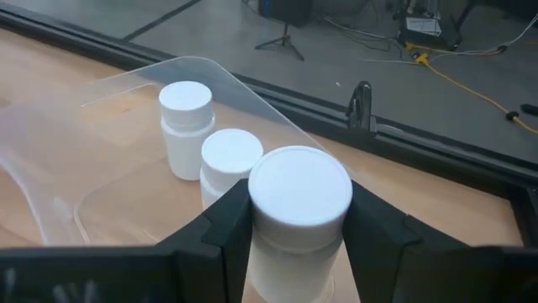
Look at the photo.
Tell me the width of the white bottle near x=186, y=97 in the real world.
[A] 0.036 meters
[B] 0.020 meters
[A] 0.036 meters

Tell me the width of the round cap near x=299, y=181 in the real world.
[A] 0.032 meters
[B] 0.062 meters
[A] 0.032 meters

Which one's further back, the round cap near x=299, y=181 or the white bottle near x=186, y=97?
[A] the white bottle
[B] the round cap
[A] the white bottle

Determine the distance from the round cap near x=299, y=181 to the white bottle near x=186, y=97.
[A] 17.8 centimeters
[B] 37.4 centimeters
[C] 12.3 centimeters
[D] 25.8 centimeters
[C] 12.3 centimeters

